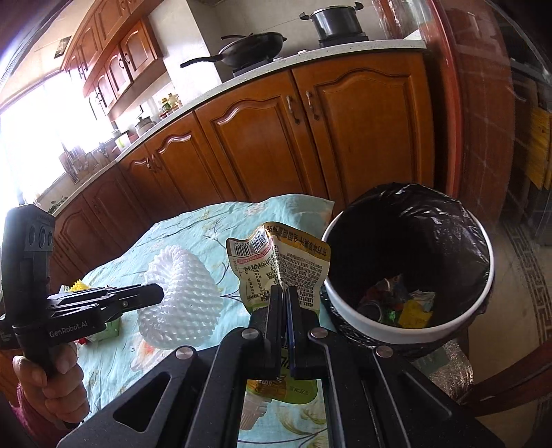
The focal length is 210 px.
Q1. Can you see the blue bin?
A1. No.

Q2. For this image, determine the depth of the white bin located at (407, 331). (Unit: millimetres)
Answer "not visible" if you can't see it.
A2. 130 millimetres.

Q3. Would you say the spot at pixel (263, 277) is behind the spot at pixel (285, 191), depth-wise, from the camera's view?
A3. No.

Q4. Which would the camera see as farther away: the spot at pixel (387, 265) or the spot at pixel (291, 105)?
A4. The spot at pixel (291, 105).

